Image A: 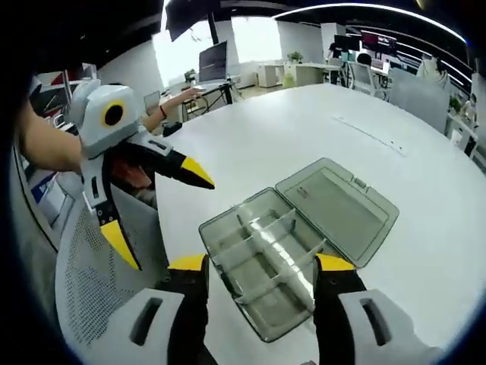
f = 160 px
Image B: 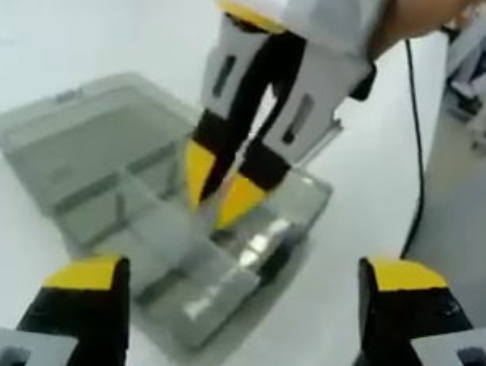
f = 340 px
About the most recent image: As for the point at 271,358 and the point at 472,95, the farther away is the point at 472,95.
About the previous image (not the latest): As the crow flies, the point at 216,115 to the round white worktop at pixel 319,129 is 43.7 centimeters.
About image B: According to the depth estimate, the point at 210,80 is 18.2 centimeters from the camera.
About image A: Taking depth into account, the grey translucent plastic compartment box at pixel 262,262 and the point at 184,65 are 437.5 centimeters apart.
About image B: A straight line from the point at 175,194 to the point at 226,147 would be 10.1 centimeters long.
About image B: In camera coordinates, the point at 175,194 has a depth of 27.5 centimeters.
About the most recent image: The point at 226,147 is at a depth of 18.9 centimeters.
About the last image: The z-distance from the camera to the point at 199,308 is 21.0 centimeters.
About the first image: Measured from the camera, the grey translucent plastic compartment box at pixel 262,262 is 19.3 centimeters away.
